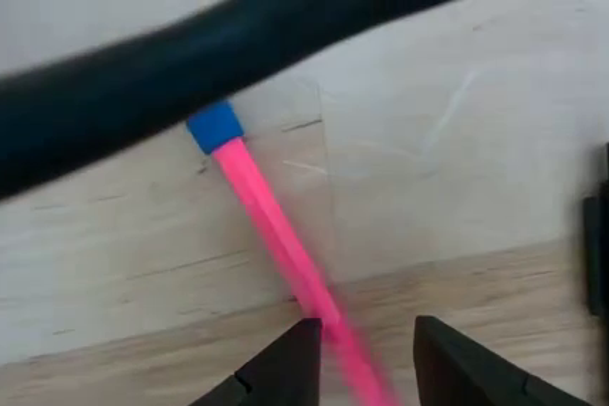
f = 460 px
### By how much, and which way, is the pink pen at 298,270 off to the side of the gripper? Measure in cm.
left 1.7

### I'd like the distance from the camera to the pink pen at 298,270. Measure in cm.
11.1

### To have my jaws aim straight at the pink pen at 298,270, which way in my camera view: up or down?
up

